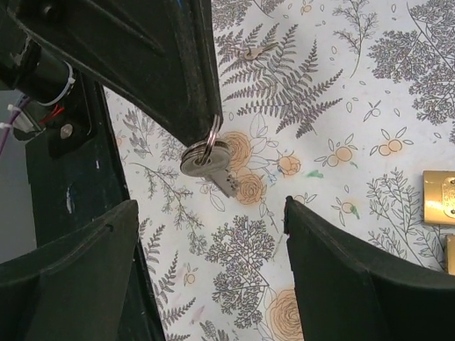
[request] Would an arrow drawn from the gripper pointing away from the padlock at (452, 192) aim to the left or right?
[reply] left
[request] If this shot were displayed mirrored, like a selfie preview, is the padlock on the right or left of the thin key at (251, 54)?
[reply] left
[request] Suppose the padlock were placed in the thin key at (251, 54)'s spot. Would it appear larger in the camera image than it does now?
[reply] no
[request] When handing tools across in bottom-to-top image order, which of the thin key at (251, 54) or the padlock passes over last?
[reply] the thin key
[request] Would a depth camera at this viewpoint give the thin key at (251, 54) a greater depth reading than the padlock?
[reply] yes
